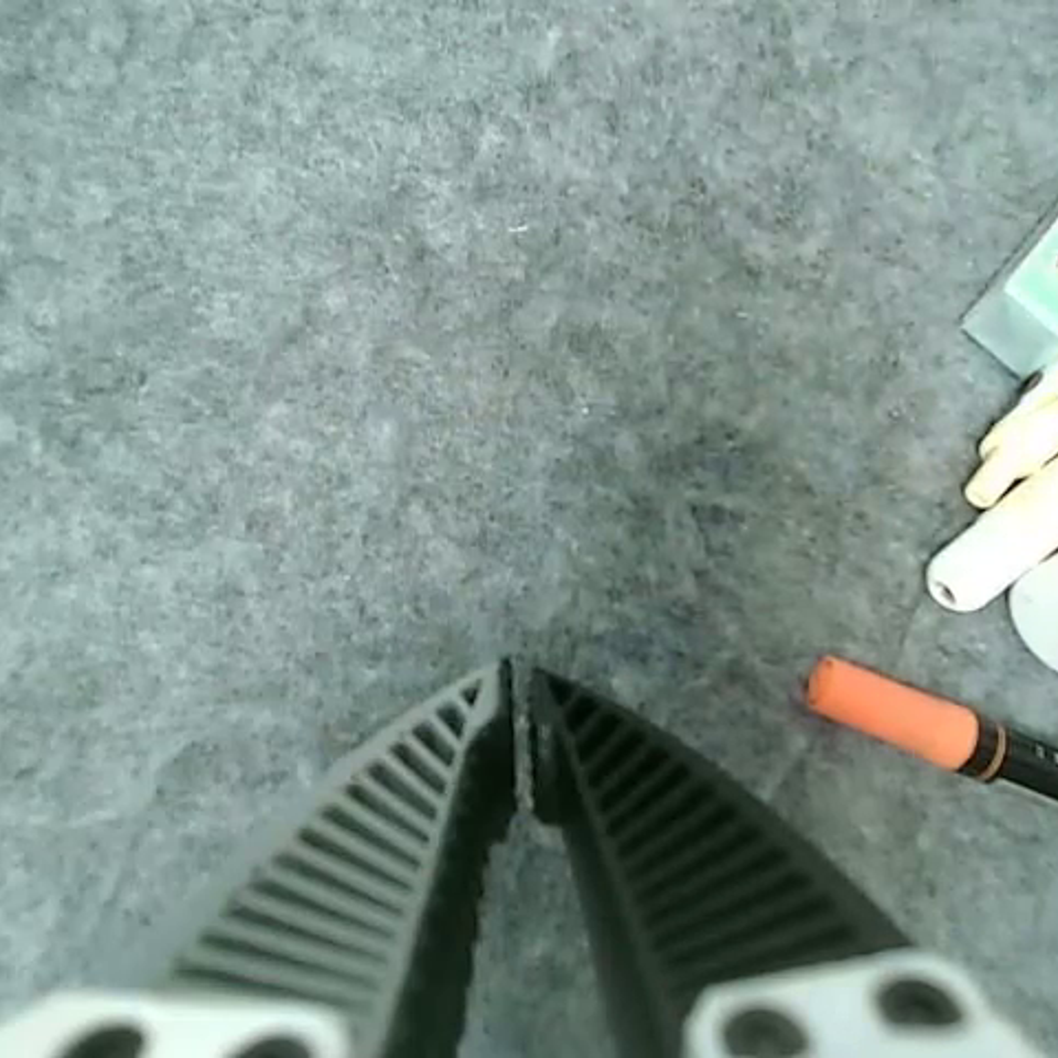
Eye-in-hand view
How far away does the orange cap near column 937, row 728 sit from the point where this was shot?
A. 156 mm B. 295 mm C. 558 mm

A

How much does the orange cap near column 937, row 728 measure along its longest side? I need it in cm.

2.7 cm

